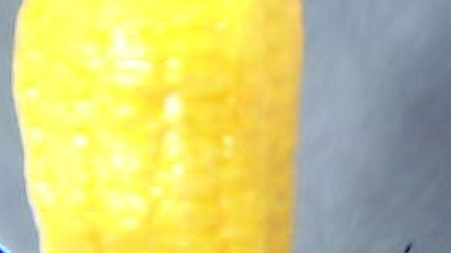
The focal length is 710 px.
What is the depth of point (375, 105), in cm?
35.1
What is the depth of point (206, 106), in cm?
9.1
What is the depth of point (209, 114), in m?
0.091
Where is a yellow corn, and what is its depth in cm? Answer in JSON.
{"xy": [162, 179], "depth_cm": 9.2}
